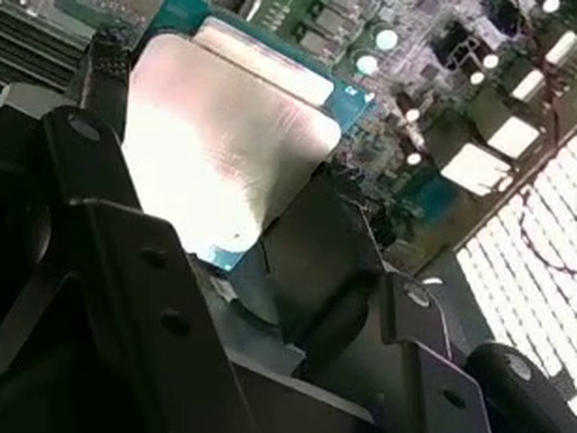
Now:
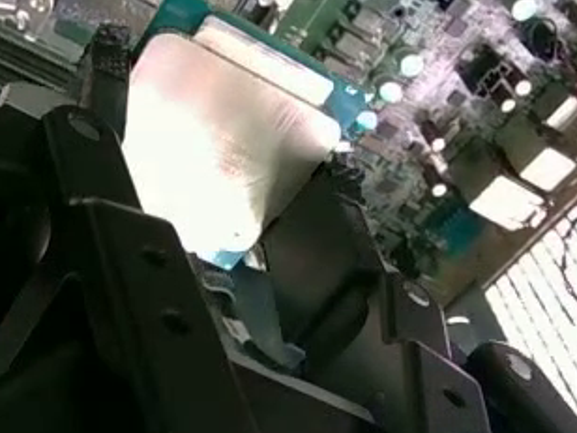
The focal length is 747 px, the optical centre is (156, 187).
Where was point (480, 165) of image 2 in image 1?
[452, 135]
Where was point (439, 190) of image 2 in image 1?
[414, 159]
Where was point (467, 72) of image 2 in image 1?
[439, 47]
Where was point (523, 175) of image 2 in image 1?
[491, 143]
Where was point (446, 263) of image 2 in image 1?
[422, 229]
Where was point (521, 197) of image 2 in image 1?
[489, 164]
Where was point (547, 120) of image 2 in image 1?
[514, 92]
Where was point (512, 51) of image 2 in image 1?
[481, 27]
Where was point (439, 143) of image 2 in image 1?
[413, 114]
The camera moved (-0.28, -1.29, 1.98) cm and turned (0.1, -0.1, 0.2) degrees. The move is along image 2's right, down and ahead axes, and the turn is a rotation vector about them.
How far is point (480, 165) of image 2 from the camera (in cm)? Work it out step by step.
Same point in image 1: (452, 135)
Lens distortion: small
With the camera's turn undone = (452, 135) rotated by (-0.1, 0.1, -0.2) degrees = (453, 135)
Parallax in y = 135 - 165 = -30 px
Pixels from centre = 135 - 187 = -52 px
Depth = (focal length * move down - pixels from centre * move ahead) / parallax = (747 * (-1.29) - (-52) * 1.98) / (-30) = (-963.63 - (-102.96)) / (-30) = -860.67 / (-30) = 28.7 cm
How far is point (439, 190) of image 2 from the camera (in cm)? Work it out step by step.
Same point in image 1: (414, 159)
Lens distortion: small
With the camera's turn undone = (414, 159) rotated by (-0.1, 0.1, -0.2) degrees = (415, 159)
Parallax in y = 159 - 190 = -31 px
Pixels from centre = 159 - 187 = -28 px
Depth = (focal length * move down - pixels from centre * move ahead) / parallax = (747 * (-1.29) - (-28) * 1.98) / (-31) = (-963.63 - (-55.44)) / (-31) = -908.19 / (-31) = 29.3 cm
